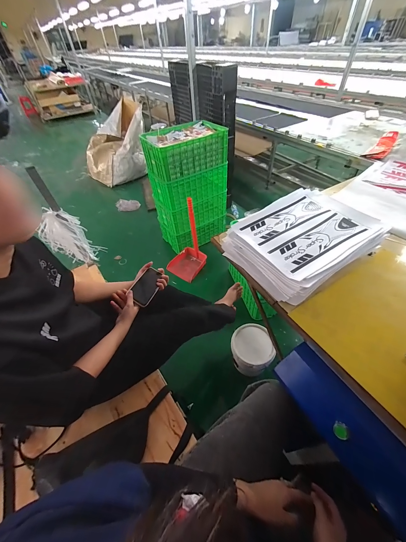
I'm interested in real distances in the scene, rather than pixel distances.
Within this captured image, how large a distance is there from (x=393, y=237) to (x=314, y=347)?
1.624 ft

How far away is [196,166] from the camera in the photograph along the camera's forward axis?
1701 mm

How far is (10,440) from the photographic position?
1.992 ft

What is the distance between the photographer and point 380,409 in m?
0.391

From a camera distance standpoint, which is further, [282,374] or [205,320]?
[205,320]

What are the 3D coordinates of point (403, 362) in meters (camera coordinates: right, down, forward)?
(0.391, 0.177, 0.424)

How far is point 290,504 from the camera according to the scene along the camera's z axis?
16.62 inches

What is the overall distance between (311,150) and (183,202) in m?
1.324

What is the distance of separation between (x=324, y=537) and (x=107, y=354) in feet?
1.899

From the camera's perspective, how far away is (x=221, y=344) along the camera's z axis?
2.025m

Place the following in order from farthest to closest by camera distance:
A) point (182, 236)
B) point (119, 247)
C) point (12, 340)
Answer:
point (119, 247) > point (182, 236) > point (12, 340)

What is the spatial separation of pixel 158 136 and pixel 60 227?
126.4 cm

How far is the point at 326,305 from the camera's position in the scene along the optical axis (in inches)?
21.02

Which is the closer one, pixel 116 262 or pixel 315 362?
pixel 315 362

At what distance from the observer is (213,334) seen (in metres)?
2.092

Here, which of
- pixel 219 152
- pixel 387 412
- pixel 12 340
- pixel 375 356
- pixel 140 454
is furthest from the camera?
pixel 219 152

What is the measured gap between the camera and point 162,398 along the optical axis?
655mm

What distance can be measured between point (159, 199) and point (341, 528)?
198.1cm

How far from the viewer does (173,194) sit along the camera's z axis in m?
1.748

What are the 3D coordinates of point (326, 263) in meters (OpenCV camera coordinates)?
(0.281, -0.017, 0.496)

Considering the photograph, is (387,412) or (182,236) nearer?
(387,412)

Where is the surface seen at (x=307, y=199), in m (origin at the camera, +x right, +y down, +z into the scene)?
(0.329, -0.223, 0.682)

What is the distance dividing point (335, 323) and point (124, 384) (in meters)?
0.608
